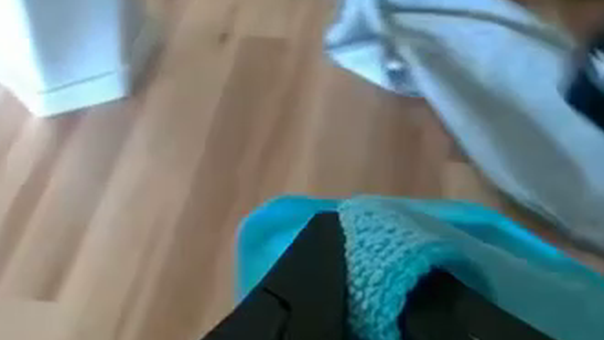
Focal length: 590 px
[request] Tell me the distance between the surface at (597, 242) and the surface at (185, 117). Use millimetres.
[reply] roughly 283 millimetres
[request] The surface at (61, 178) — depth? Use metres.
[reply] roughly 0.409 metres
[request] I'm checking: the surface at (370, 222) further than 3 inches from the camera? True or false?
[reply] true
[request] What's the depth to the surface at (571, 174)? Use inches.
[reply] roughly 14.5 inches
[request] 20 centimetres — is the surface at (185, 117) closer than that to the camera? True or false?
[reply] false
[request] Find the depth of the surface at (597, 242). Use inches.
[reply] roughly 13.6 inches
